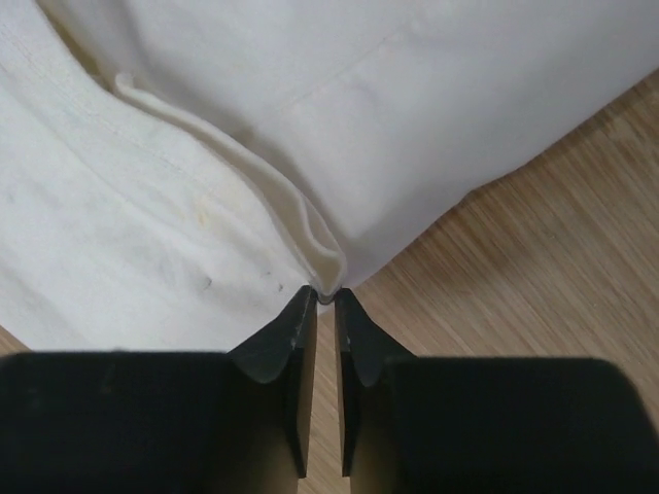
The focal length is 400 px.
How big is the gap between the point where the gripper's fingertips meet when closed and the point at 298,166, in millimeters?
50

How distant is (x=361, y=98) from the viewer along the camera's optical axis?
0.138m

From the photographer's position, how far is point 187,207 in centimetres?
16.8

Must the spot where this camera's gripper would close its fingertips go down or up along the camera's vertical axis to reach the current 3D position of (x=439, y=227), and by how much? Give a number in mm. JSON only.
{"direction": "up", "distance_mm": 25}

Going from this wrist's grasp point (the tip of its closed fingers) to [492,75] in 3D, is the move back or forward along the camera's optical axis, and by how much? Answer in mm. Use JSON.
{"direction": "back", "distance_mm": 25}

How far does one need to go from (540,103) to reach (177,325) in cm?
18.3

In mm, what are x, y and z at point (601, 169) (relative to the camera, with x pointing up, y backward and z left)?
(24, -126, -85)

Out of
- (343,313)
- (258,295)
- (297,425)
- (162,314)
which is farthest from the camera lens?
(162,314)

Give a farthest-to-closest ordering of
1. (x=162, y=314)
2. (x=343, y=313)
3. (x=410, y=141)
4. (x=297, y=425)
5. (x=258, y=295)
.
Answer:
(x=162, y=314) > (x=258, y=295) > (x=410, y=141) > (x=343, y=313) > (x=297, y=425)

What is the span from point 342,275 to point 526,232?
0.226 feet

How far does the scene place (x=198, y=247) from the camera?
17.6cm

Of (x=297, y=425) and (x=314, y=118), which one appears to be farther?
(x=314, y=118)

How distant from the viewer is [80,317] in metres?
0.227

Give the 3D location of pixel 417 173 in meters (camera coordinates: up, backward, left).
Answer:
(0.026, -0.142, -0.031)

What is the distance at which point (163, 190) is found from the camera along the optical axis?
0.552 feet

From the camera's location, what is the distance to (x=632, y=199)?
12.6 centimetres

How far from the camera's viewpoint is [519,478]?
29mm

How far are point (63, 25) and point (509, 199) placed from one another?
6.82 inches

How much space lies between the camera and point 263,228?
0.515 feet

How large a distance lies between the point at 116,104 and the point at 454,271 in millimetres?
146

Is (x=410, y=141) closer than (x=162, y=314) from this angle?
Yes

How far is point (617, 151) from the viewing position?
12.3 centimetres

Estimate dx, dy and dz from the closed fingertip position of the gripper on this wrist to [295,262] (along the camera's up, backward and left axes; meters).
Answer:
(0.012, -0.010, 0.011)

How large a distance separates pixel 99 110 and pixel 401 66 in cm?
11.8

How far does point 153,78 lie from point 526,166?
5.51 inches

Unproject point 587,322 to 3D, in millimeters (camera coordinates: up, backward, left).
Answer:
(-28, -147, -94)

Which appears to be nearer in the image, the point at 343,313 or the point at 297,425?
the point at 297,425
